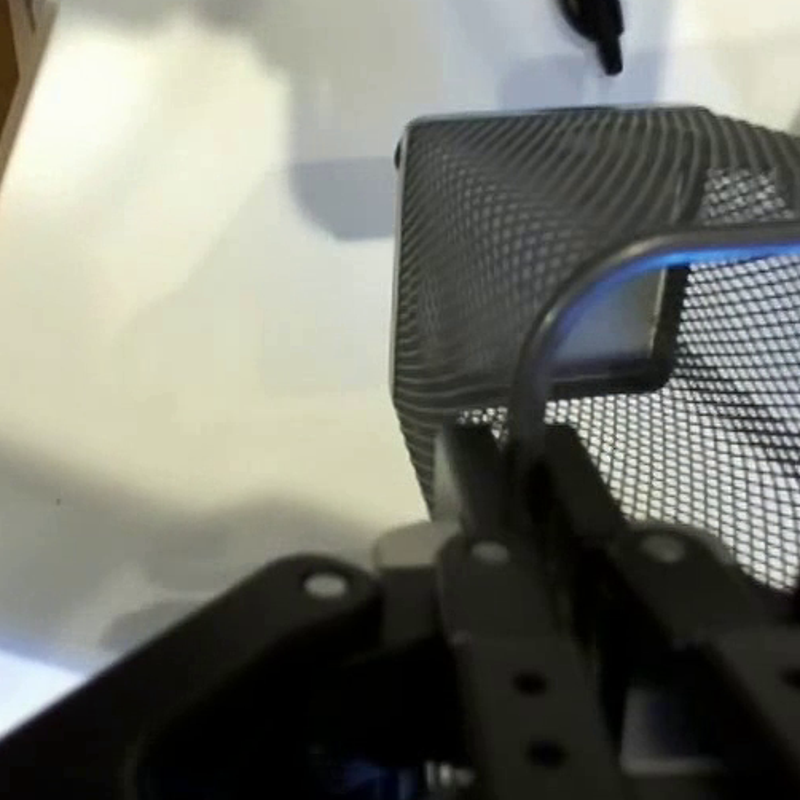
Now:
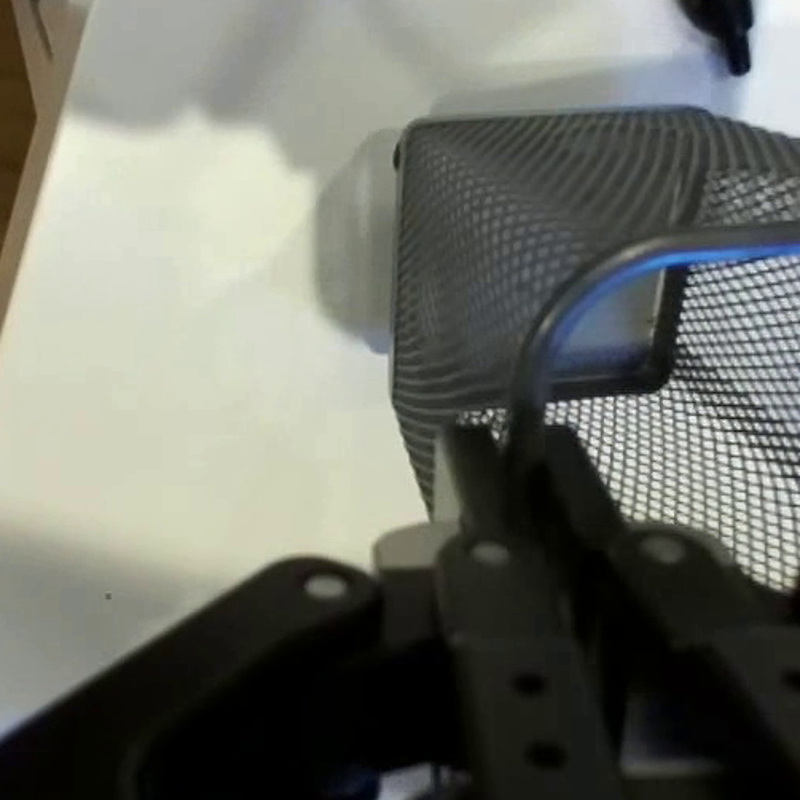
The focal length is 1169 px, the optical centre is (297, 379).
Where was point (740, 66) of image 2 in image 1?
[613, 67]
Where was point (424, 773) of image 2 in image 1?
moved
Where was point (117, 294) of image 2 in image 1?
[79, 227]
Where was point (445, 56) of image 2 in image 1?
[364, 42]
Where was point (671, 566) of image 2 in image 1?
on the gripper
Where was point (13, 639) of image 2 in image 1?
out of view
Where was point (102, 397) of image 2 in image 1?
[62, 319]
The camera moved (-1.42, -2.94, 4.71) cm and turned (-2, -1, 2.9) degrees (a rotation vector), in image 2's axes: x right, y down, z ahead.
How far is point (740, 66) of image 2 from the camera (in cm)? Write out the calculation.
Match in image 1: (613, 67)
Lens distortion: small
With the camera's turn undone = (613, 67) rotated by (2, 1, -2.9) degrees = (621, 5)
Parallax in x = 621 - 740 = -119 px
Pixels from centre = 621 - 297 = 324 px
Depth = (focal length · move right - pixels from centre · move ahead) / parallax = (1169 · (-1.42) - 324 · 4.71) / (-119) = (-1659.98 - 1526.04) / (-119) = -3186.02 / (-119) = 26.8 cm
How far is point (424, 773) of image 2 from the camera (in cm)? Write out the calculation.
Match in image 1: it moved, so can't triangulate
Depth by eye ≈ 13.7 cm
